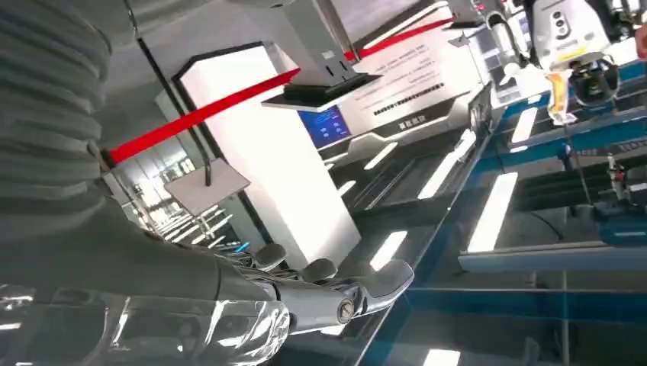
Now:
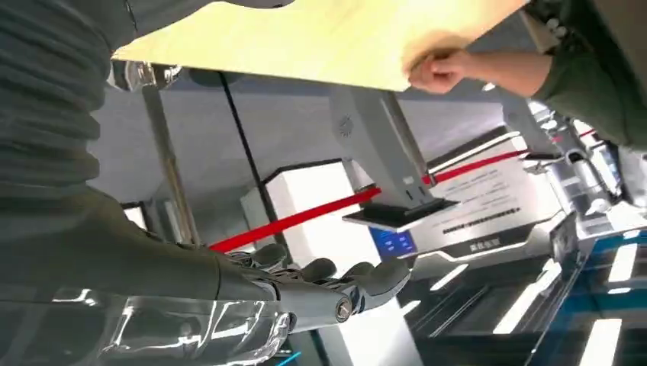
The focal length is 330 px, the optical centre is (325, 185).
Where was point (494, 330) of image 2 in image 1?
[419, 196]
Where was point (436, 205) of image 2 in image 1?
[358, 80]
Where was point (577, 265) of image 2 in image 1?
[488, 132]
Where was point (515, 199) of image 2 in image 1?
[440, 74]
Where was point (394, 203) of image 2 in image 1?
[314, 81]
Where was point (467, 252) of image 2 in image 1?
[396, 131]
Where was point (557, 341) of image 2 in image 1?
[468, 198]
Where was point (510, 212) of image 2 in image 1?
[435, 88]
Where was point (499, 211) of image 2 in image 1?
[425, 88]
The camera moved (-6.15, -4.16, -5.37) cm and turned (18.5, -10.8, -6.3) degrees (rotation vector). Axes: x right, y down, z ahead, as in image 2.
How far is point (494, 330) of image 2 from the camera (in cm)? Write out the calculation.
Match in image 1: (419, 196)
Lens distortion: small
Without the rotation = (419, 196) rotated by (-18.5, 10.8, 6.3) degrees = (493, 330)
Parallax in x = 493 - 494 = -1 px, too small to triangulate
Depth ≈ 328.6 cm
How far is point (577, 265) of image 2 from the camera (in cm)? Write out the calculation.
Match in image 1: (488, 132)
Lens distortion: small
Without the rotation = (488, 132) rotated by (-18.5, 10.8, 6.3) degrees = (576, 264)
Parallax in x = 576 - 577 = -1 px, too small to triangulate
Depth ≈ 405.0 cm
